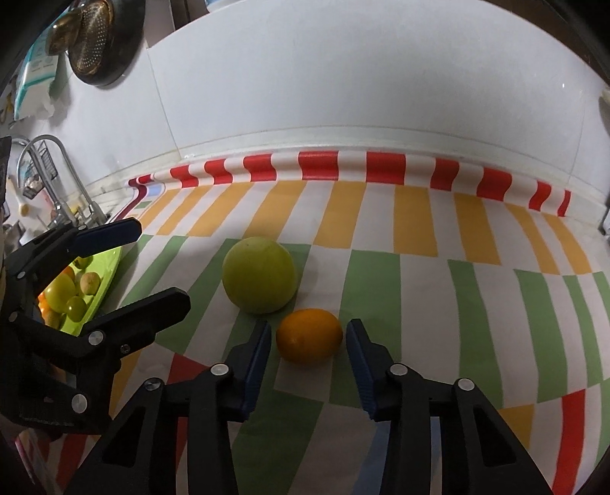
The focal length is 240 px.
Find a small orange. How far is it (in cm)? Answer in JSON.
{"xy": [308, 336], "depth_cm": 11.2}
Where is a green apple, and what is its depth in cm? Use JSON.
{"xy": [259, 273], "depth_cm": 13.1}
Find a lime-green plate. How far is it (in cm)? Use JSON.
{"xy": [106, 265], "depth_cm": 20.2}
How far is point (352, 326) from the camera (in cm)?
11.0
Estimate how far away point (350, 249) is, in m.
0.184
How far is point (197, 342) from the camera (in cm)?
14.3
